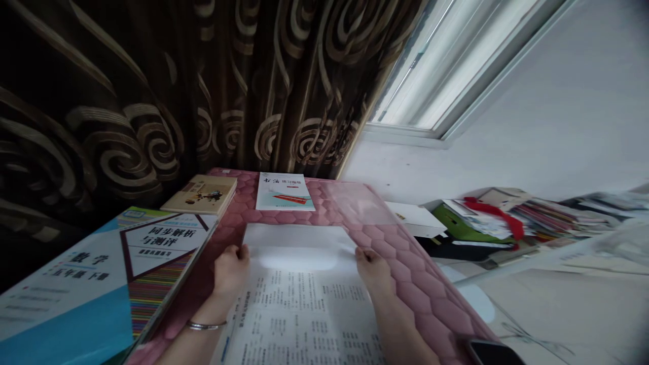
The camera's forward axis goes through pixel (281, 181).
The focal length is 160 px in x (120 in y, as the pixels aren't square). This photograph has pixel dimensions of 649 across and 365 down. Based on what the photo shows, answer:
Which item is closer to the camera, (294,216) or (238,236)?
(238,236)

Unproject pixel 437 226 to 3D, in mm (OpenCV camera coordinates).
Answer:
(925, 352, 947)

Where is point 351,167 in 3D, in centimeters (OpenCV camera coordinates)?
(42.6, -12.1, 97.7)

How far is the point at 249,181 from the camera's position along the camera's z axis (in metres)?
0.714

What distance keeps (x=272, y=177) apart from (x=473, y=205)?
142.9 cm

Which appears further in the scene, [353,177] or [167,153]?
[353,177]

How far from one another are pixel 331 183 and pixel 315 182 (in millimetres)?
79

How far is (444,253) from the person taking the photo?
3.984 feet

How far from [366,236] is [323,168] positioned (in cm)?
45.6

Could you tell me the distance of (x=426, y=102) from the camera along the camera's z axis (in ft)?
3.040

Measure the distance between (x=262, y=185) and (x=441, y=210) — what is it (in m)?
1.387

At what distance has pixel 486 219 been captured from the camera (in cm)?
101.5

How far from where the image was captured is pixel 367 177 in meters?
1.028

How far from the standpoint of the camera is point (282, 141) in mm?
751

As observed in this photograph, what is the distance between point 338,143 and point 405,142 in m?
0.418

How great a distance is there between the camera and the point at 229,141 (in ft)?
2.215

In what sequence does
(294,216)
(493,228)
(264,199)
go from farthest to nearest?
(493,228)
(264,199)
(294,216)

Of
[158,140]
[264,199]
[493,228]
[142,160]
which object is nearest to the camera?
[142,160]

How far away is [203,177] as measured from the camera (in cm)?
56.7

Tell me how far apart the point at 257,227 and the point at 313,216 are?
0.651 feet

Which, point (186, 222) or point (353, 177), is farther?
point (353, 177)

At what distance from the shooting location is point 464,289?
105.9 centimetres

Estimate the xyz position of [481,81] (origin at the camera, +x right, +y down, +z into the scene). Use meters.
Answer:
(0.828, -0.553, 0.658)
